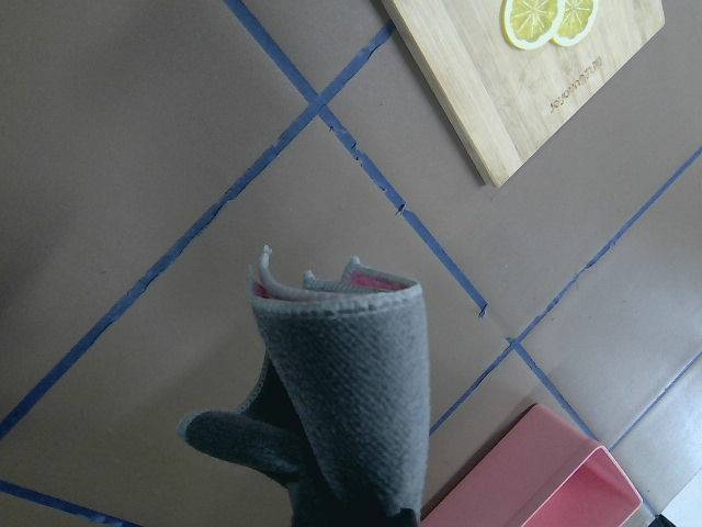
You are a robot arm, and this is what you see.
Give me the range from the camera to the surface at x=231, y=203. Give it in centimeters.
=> 39.7 centimeters
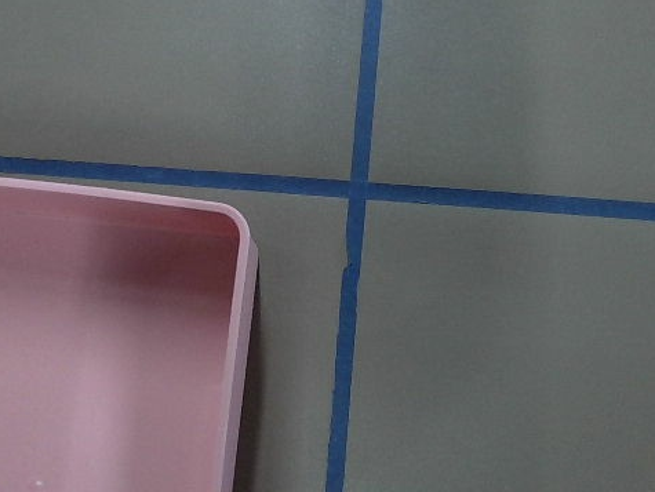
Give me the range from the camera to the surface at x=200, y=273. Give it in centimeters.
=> 37.2 centimeters
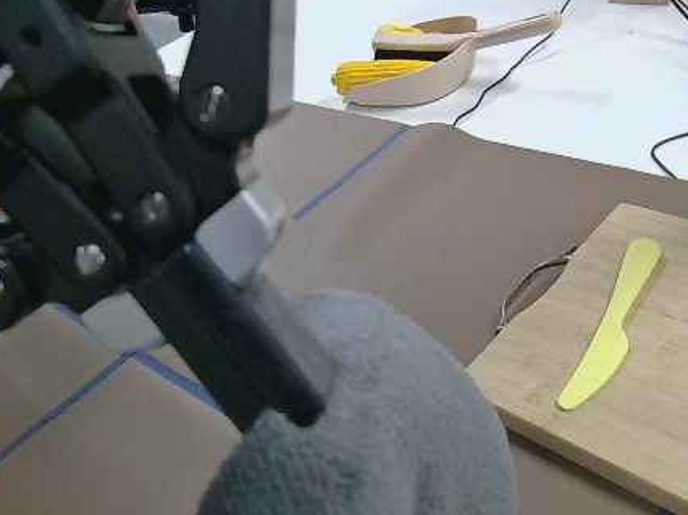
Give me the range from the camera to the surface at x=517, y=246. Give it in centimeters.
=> 63.3 centimeters
